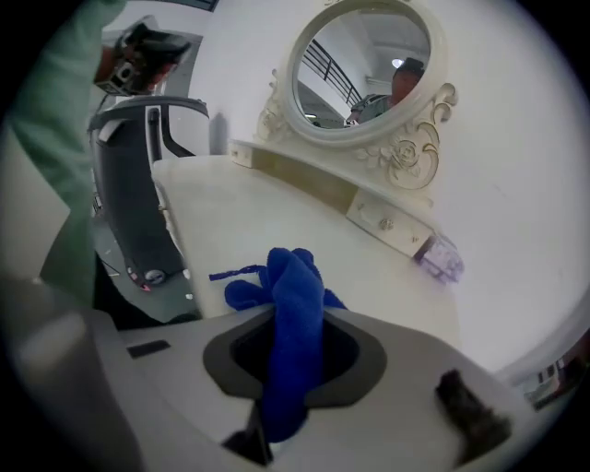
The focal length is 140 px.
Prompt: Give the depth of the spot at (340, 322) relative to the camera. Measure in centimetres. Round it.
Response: about 7 cm

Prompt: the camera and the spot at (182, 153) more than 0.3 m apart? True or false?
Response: true

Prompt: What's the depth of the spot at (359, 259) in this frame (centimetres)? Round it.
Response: about 21 cm

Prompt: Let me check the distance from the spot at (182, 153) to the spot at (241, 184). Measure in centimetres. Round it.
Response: about 57 cm

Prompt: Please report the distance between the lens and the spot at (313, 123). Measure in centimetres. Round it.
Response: about 39 cm

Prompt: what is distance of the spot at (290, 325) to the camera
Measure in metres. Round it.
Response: about 0.08 m

